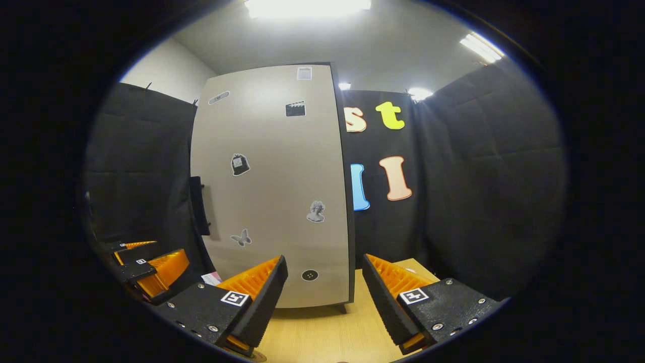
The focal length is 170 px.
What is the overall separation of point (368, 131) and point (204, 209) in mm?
1116

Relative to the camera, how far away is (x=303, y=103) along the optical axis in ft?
1.071

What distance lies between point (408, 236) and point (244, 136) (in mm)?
1065

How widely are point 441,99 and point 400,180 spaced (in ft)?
2.638

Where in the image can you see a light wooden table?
(327, 333)

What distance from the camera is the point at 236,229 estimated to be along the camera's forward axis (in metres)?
0.306

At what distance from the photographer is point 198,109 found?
27.7 centimetres

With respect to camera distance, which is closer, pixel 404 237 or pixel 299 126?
pixel 299 126

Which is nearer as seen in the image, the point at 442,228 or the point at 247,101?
the point at 247,101

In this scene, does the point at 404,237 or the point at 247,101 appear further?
the point at 404,237

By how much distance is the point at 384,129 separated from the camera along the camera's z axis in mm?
1083

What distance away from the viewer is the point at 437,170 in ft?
2.920

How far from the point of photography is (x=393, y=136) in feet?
3.500

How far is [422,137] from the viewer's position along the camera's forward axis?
1021mm

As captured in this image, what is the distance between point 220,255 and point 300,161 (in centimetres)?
31.9

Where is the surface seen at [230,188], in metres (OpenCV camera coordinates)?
(-0.196, 0.008, 0.303)

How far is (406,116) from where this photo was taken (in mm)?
1106

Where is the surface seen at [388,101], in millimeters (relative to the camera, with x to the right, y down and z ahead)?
(568, -836, 1158)
